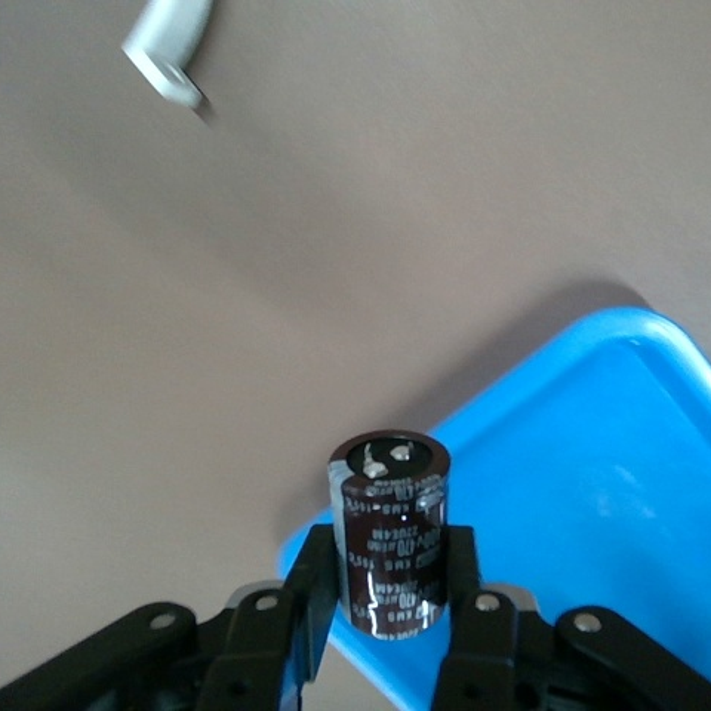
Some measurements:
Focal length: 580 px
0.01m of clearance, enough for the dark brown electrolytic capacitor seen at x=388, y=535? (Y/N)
N
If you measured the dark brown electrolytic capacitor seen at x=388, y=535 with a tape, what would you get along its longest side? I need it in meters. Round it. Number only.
0.05
